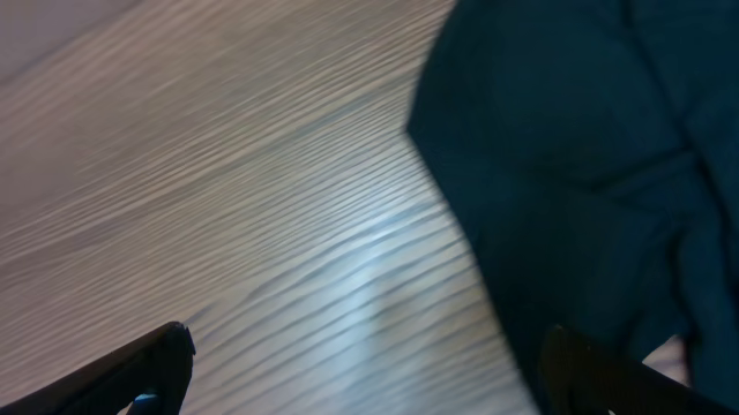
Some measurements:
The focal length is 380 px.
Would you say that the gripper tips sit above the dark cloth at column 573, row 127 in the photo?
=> no
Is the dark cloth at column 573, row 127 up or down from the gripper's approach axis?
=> up
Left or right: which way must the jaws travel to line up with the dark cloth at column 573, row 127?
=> right
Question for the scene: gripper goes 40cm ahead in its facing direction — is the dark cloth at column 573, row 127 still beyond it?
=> no
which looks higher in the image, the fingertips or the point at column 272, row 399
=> the fingertips
